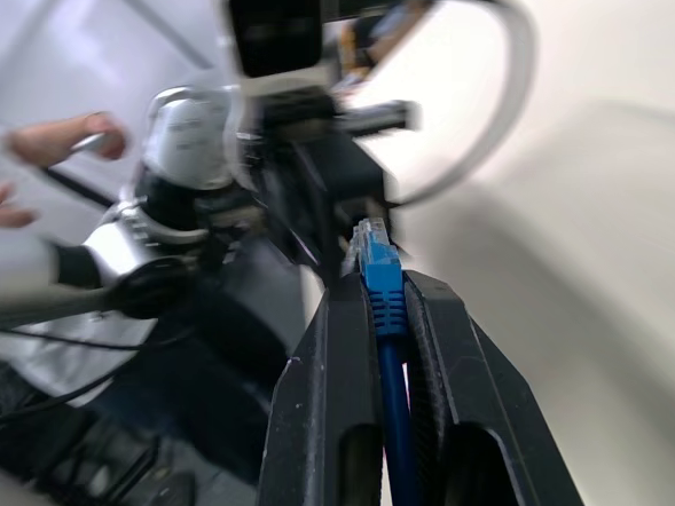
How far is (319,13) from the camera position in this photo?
0.18 m

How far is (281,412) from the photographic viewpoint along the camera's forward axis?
6.1 cm

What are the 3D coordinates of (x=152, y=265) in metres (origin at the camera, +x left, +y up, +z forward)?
(0.132, -0.009, 0.324)

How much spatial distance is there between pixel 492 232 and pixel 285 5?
172 millimetres

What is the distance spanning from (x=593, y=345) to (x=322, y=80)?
16.1 cm

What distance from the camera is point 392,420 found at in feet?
0.23

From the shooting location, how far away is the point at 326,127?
0.642 ft

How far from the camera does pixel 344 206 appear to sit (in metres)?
0.15

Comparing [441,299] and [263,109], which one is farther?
[263,109]

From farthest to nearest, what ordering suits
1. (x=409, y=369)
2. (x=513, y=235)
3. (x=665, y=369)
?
(x=513, y=235), (x=665, y=369), (x=409, y=369)

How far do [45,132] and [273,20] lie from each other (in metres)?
0.91

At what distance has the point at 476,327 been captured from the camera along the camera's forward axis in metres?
0.07

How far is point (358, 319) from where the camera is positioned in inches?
2.86

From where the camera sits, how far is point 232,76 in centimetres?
19.1

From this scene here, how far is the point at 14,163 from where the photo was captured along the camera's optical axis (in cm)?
84.0

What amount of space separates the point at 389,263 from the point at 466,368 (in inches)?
1.18

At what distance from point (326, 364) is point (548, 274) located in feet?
0.64

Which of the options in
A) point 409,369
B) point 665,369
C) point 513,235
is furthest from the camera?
point 513,235

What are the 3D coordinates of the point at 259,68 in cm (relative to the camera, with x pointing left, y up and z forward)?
(3.2, 7.7, 18.8)

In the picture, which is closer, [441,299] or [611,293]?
[441,299]

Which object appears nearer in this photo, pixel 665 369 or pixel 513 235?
pixel 665 369

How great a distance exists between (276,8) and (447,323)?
0.488ft

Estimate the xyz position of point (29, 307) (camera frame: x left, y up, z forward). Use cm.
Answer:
(19.3, -3.4, 28.1)
